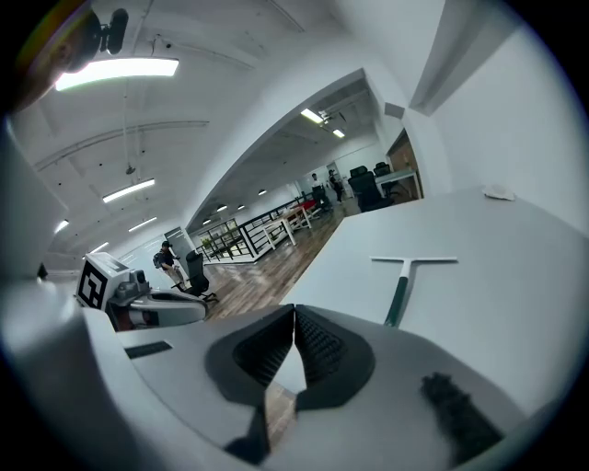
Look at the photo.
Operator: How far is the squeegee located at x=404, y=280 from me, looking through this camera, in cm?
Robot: 25.7 cm
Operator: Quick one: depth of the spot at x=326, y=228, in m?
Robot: 3.767 m
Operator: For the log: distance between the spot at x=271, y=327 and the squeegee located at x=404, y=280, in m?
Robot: 0.312 m
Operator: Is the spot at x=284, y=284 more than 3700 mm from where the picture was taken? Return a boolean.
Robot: false
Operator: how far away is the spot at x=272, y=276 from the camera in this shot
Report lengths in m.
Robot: 2.464 m
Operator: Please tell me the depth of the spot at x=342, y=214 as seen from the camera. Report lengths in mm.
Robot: 4392 mm
